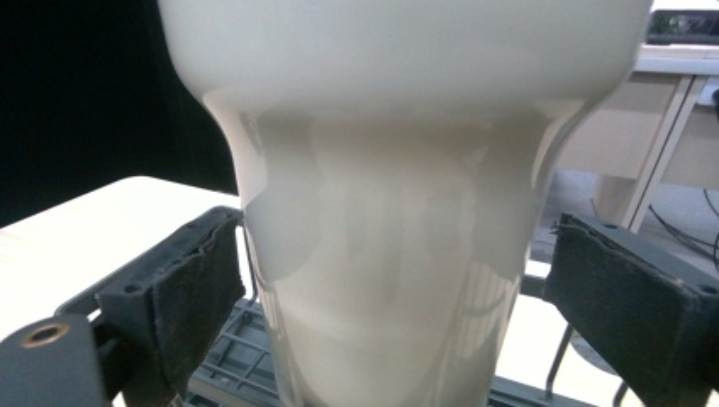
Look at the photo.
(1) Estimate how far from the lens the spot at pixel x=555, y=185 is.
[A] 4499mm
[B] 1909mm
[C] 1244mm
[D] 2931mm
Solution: [B]
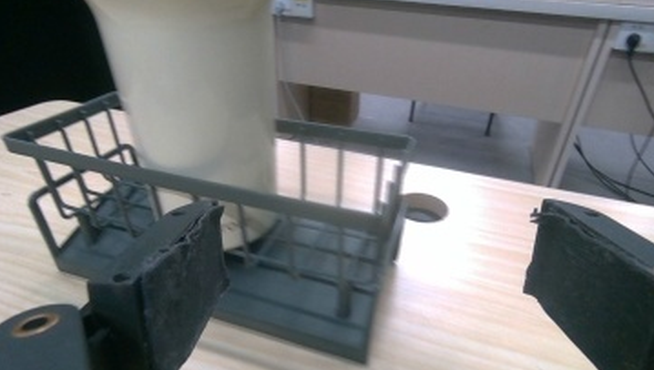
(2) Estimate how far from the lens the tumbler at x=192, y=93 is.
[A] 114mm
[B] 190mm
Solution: [B]
